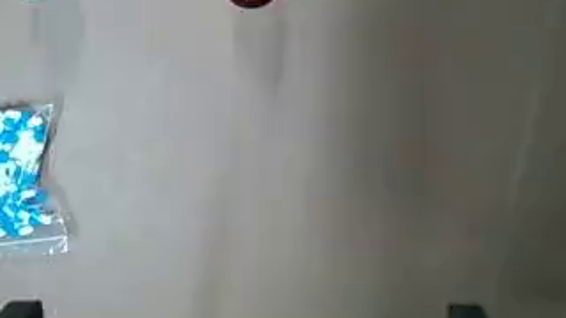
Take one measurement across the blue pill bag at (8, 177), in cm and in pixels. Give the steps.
Real size ≈ 13.3 cm
Edge pixels: (1, 108), (16, 252)
Apparent size = sqrt((16 - 1)^2 + (252 - 108)^2) = 145 px
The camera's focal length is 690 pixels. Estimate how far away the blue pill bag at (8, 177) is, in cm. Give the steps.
Distance from the camera = focal length * real size / apparent size = 690 * 13.3 / 145 = 63.3 cm
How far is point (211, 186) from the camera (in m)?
0.613
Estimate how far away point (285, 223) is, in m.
0.620
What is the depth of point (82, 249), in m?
0.618
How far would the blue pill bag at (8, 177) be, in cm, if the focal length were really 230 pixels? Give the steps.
Distance from the camera = focal length * real size / apparent size = 230 * 13.3 / 145 = 21.1 cm
